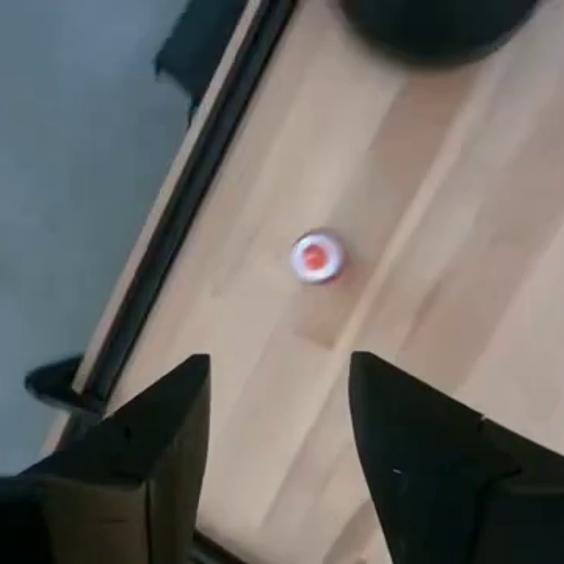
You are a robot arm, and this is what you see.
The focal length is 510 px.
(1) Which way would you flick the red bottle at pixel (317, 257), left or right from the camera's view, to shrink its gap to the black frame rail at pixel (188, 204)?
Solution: Left
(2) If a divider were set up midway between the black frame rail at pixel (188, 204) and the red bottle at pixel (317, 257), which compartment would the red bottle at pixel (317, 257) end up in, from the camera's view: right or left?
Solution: Right
